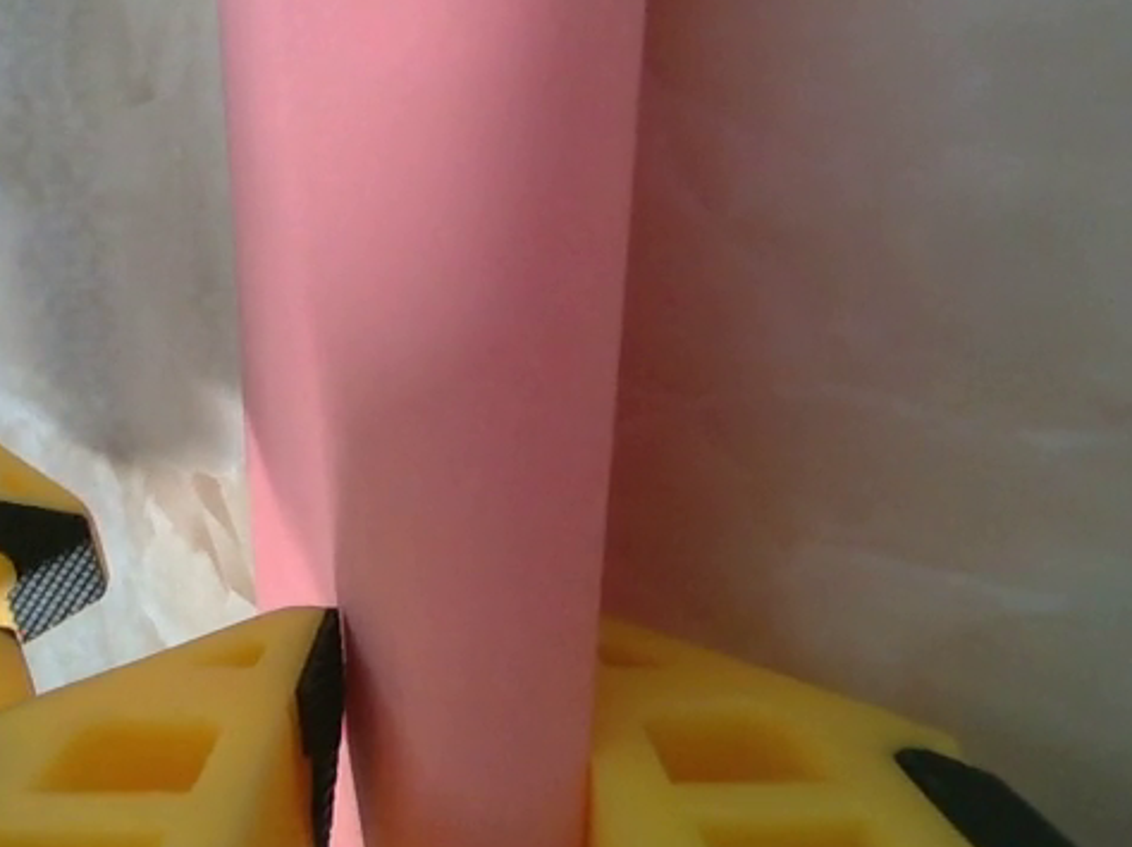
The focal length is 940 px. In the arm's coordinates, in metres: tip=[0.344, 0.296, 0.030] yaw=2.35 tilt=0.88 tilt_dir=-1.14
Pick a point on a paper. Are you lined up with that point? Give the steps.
Paper: pixel (452, 192)
Going straight down, the gripper lands at: (434, 651)
Offset right in the picture ≈ 0.016 m
Offset up in the picture ≈ 0.047 m
Picture right, in the arm's axes = (cos(yaw), sin(yaw)) = (cos(2.35), sin(2.35)) = (-0.703, 0.711)
Picture up, in the arm's axes = (-sin(yaw), cos(yaw)) = (-0.711, -0.703)
Move = offset right × picture right + offset up × picture up = 0.016 × (-0.703, 0.711) + 0.047 × (-0.711, -0.703) = (-0.045, -0.022) m
New position = tip + move = (0.344, 0.296) + (-0.045, -0.022) = (0.299, 0.274) m
Distance to move = √((-0.045)² + (-0.022)²) = 0.050 m
Lined up (within 0.02 m)? 0.050 ≥ 0.02, so no
